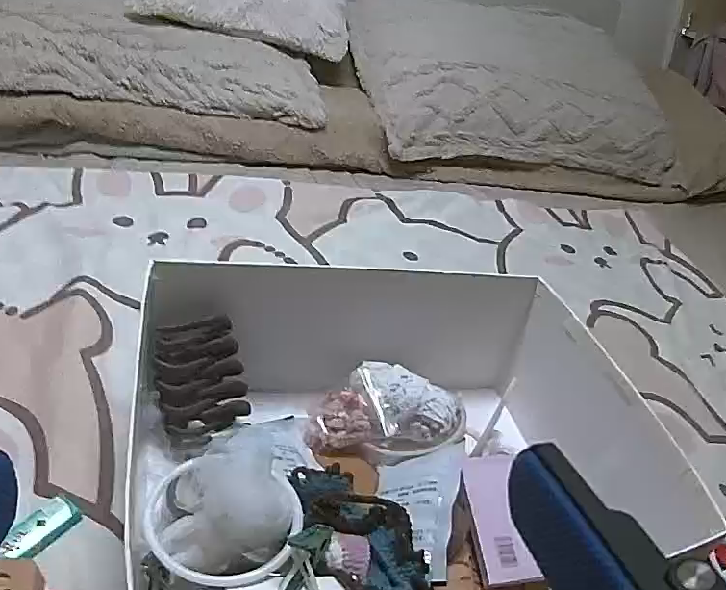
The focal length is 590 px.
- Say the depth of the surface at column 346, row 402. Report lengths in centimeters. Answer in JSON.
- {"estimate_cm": 42.7}
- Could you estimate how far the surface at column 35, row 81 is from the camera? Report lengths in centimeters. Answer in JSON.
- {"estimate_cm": 70.4}
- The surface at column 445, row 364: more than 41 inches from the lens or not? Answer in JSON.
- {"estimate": false}
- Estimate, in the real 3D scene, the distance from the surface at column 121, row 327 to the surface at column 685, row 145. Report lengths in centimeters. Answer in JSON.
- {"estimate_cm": 121.6}
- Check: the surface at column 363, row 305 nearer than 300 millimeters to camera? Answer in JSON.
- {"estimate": false}
